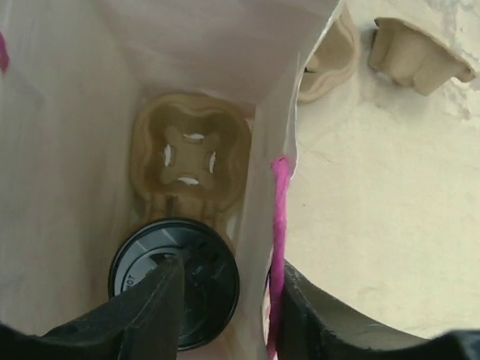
What direction, left or right, puts the gripper in line with the moulded brown pulp cup carrier seen at 404,52?
Answer:
right
Camera distance of the moulded brown pulp cup carrier seen at 404,52 (centimeters)?
Answer:
36.2 centimetres
